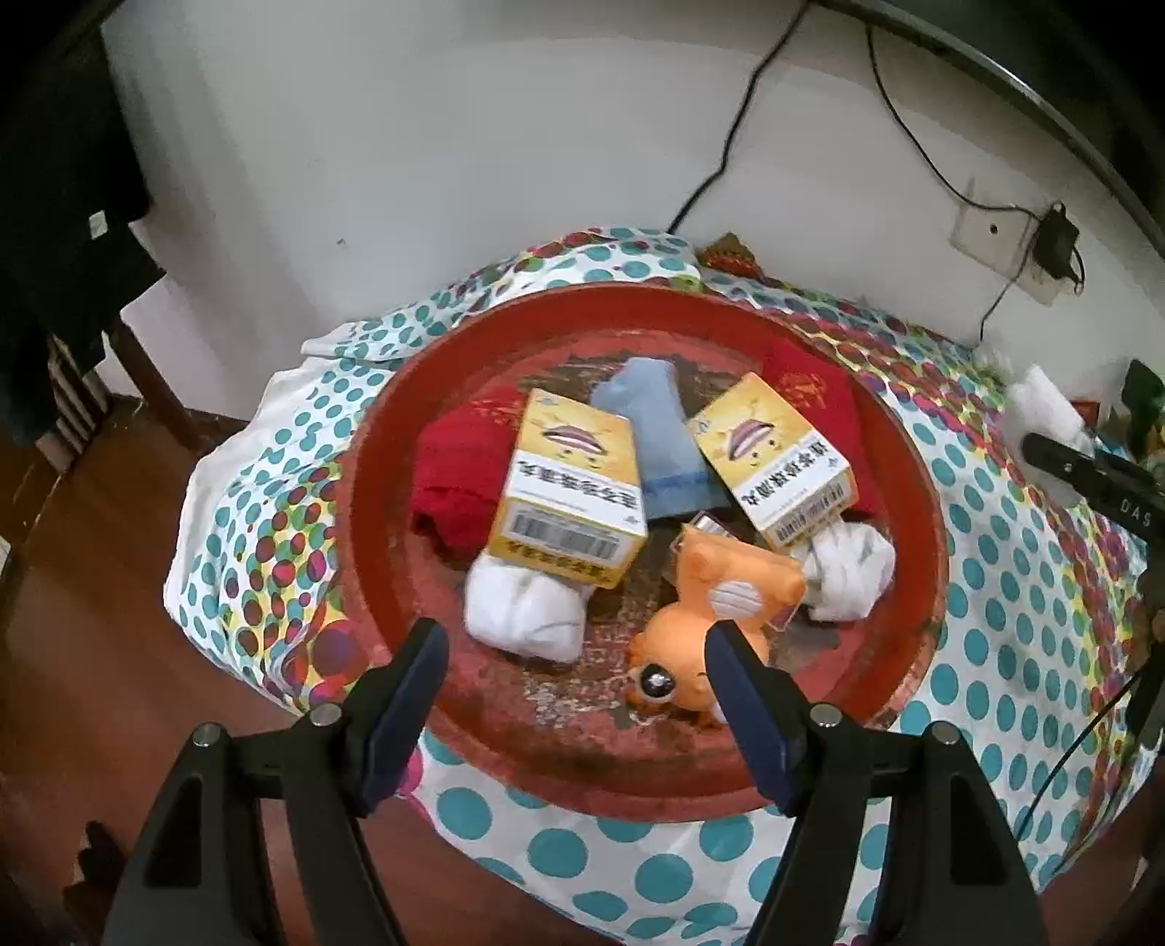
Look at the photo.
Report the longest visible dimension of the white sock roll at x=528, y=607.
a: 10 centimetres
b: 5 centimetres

b: 5 centimetres

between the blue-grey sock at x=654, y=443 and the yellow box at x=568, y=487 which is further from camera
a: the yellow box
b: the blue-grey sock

b: the blue-grey sock

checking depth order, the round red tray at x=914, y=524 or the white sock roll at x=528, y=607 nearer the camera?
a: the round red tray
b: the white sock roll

b: the white sock roll

